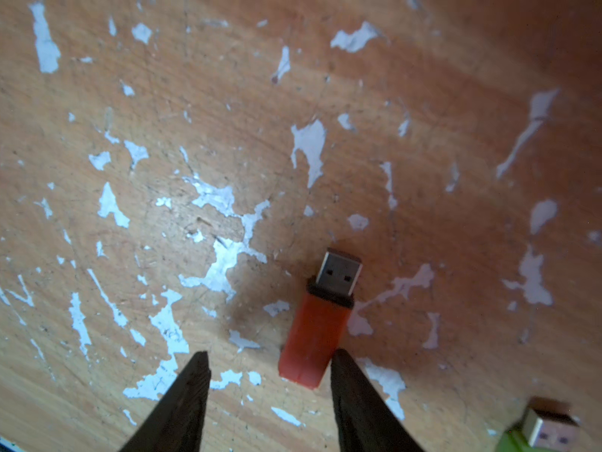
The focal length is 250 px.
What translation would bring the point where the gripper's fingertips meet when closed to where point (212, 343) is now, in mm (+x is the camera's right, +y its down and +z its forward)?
(-28, -1, 12)

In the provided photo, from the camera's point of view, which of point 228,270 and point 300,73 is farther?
point 228,270

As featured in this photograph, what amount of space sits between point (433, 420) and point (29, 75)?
197 millimetres

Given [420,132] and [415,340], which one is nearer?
[420,132]

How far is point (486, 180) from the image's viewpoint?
81 mm

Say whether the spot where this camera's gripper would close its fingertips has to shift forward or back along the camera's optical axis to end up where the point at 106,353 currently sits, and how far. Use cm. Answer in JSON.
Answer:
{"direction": "forward", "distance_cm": 2.0}

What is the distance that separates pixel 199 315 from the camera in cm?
10.4

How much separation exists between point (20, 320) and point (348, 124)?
17.9 cm

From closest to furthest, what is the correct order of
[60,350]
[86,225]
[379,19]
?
[379,19] → [86,225] → [60,350]

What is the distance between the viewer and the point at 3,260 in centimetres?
10.4

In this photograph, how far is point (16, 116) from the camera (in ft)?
0.275

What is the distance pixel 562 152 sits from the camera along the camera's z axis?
78mm

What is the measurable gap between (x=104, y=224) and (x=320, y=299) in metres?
0.090

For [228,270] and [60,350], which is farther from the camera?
[60,350]

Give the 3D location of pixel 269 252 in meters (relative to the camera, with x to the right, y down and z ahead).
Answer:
(-0.012, 0.009, 0.093)

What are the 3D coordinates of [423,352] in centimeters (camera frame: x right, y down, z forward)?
(4.5, 4.3, 10.1)

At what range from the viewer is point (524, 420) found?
0.106m

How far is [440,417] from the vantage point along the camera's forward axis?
109 millimetres

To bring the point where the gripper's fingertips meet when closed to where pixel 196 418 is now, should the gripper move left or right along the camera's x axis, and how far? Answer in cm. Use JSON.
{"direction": "left", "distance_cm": 2.4}

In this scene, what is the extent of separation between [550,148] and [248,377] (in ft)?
0.420

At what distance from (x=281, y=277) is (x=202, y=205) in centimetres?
3.8

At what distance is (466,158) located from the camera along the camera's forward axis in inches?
3.14

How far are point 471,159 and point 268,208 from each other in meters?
0.063

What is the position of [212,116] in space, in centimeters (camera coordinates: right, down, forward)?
(-3.0, -3.4, 8.0)

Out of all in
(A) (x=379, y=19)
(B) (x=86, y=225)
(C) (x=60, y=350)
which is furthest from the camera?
(C) (x=60, y=350)

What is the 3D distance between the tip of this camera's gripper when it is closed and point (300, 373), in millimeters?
11

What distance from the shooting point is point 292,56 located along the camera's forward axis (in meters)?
0.074
